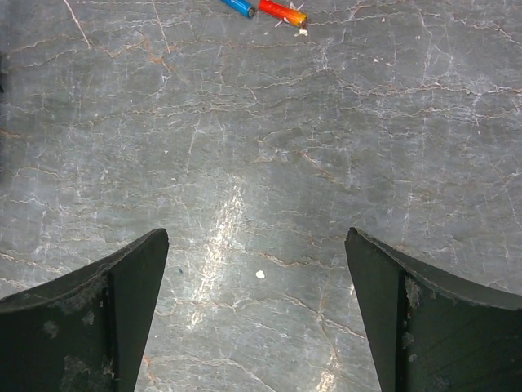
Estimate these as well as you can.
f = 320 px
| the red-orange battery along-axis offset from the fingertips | 19.4 cm |
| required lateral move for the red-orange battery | right |
